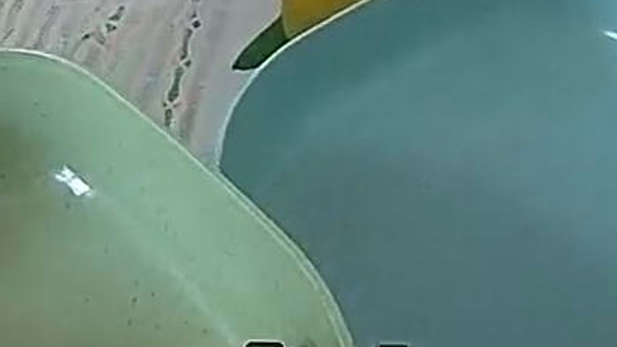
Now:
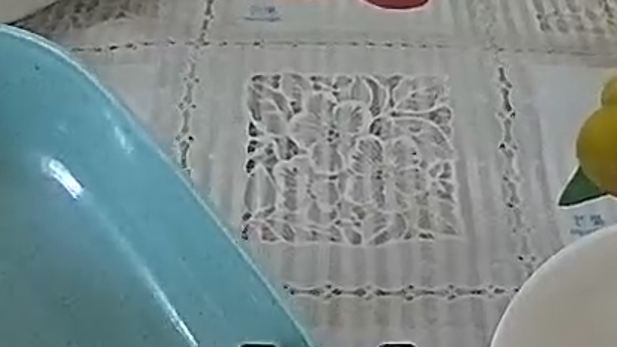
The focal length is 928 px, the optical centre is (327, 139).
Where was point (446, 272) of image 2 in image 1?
out of view
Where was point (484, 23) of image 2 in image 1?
out of view
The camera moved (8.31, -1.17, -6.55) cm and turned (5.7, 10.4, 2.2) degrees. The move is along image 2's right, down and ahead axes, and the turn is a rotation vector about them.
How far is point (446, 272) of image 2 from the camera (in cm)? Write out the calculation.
In image 1: out of view, so can't triangulate
Estimated depth: about 30.9 cm
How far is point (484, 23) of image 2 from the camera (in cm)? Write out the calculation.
In image 1: out of view, so can't triangulate
Estimated depth: about 40.2 cm
